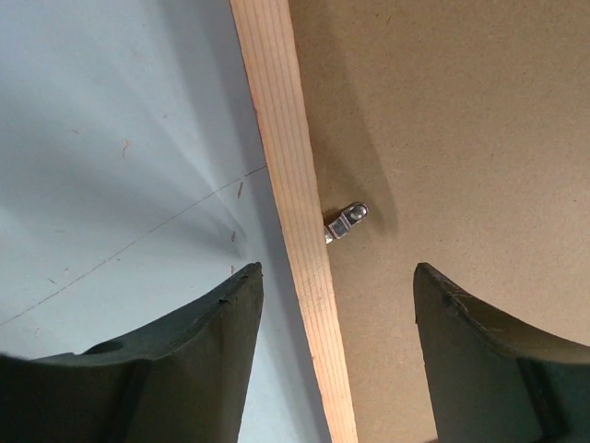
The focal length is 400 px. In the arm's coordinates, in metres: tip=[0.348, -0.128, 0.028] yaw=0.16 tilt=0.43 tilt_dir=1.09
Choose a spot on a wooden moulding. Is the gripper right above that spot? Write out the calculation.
Wooden moulding: pixel (293, 185)
Spot straight below the gripper: (335, 269)
Offset right in the image ≈ -0.014 m
Offset up in the image ≈ 0.037 m
Image right, in the arm's axes = (cos(yaw), sin(yaw)) = (cos(0.16), sin(0.16)) = (0.987, 0.159)
Image up, in the arm's axes = (-sin(yaw), cos(yaw)) = (-0.159, 0.987)
Move = offset right · image right + offset up · image up = -0.014 · (0.987, 0.159) + 0.037 · (-0.159, 0.987) = (-0.020, 0.034) m
Target = tip + move = (0.348, -0.128) + (-0.020, 0.034) = (0.328, -0.094) m
Length of the move = √((-0.020)² + 0.034²) = 0.039 m
Lined up (within 0.02 m)? 0.039 ≥ 0.02, so no
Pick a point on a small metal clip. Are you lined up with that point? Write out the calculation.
Small metal clip: pixel (346, 221)
Spot straight below the gripper: (335, 269)
Offset right in the image ≈ 0.006 m
Offset up in the image ≈ 0.015 m
Image right, in the arm's axes = (cos(yaw), sin(yaw)) = (cos(0.16), sin(0.16)) = (0.987, 0.159)
Image up, in the arm's axes = (-sin(yaw), cos(yaw)) = (-0.159, 0.987)
Move = offset right · image right + offset up · image up = 0.006 · (0.987, 0.159) + 0.015 · (-0.159, 0.987) = (0.004, 0.016) m
Target = tip + move = (0.348, -0.128) + (0.004, 0.016) = (0.352, -0.112) m
Length of the move = √(0.004² + 0.016²) = 0.016 m
Lined up (within 0.02 m)? 0.016 < 0.02, so yes
